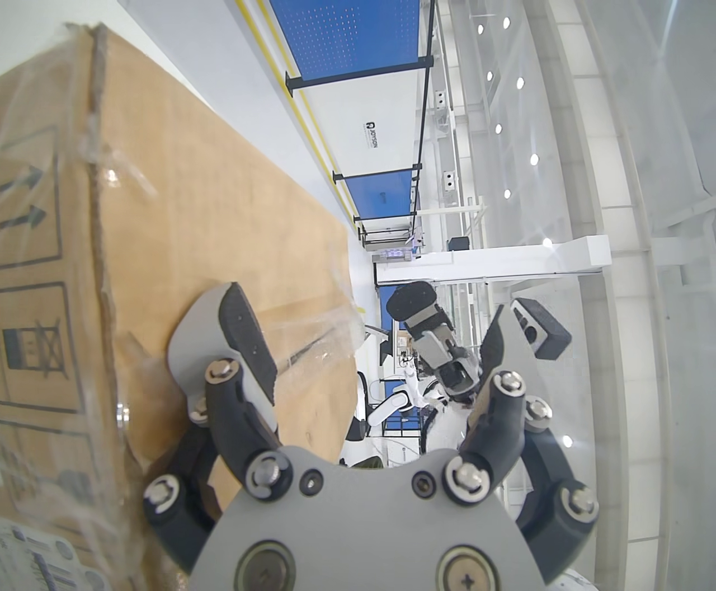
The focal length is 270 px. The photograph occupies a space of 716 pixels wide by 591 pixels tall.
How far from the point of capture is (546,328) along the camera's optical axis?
0.259 meters

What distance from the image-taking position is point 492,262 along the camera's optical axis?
6743mm

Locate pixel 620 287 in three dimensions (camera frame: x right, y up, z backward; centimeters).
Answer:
(502.2, 16.7, -499.8)

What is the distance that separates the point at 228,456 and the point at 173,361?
3.4 centimetres

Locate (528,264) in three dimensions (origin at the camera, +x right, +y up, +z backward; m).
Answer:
(4.096, 0.788, -6.602)

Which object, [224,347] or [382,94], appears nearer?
[224,347]

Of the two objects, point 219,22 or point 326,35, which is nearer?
point 219,22

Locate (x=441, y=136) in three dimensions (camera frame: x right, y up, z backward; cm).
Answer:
(209.0, 435.9, -717.4)

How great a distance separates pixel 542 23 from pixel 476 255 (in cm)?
598.6

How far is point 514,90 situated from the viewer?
277.89 inches

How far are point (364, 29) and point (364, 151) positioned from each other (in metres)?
1.375

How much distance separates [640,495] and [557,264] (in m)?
4.916

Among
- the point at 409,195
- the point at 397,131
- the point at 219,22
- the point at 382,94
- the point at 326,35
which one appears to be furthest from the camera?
the point at 409,195

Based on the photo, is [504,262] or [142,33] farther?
[504,262]

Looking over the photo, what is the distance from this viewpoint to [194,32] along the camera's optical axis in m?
1.094

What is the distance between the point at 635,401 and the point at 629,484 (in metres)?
1.459

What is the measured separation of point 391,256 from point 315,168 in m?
4.254

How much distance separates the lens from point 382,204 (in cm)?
439.1

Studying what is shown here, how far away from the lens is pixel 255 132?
1.644m

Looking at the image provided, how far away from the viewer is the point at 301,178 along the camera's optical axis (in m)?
2.438

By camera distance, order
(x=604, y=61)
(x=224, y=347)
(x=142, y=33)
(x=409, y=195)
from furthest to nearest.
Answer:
1. (x=604, y=61)
2. (x=409, y=195)
3. (x=142, y=33)
4. (x=224, y=347)

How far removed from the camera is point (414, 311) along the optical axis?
0.307m

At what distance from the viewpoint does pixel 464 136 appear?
7631 mm
